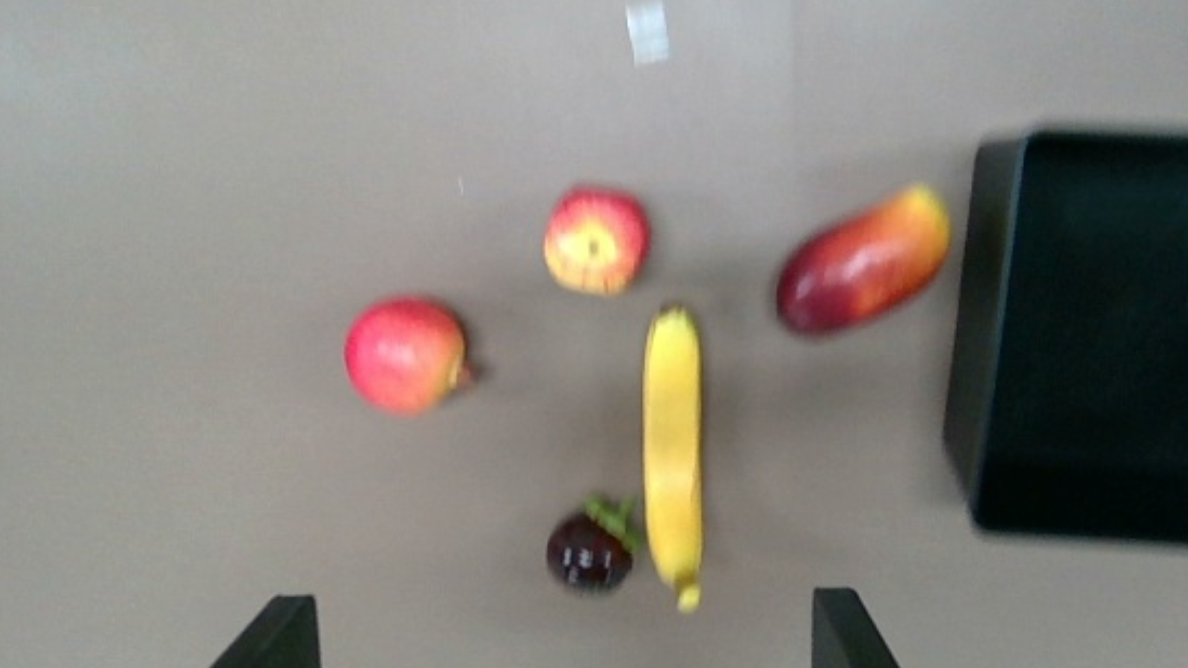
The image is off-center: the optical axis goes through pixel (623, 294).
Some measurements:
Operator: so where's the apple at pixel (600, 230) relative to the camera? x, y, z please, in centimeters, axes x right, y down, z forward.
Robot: (-1.4, -3.9, 50.9)
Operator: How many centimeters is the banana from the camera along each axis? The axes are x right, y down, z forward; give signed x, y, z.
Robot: (3.2, 7.2, 55.6)
